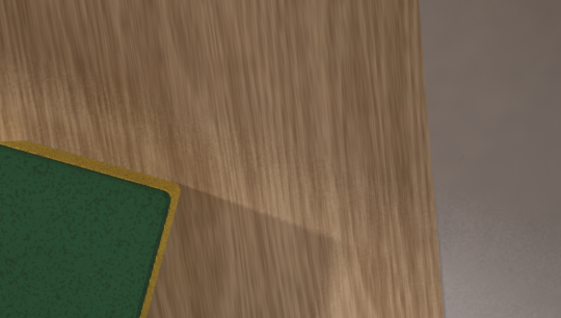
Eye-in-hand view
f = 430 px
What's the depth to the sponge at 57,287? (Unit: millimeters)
139 millimeters.
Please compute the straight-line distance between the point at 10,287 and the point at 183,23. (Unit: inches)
4.7 inches.
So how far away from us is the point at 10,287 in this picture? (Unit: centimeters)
13.8 centimeters.
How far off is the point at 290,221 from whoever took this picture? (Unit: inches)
7.1 inches.
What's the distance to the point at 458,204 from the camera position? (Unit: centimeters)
18.9 centimeters.
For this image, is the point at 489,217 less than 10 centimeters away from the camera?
Nope.
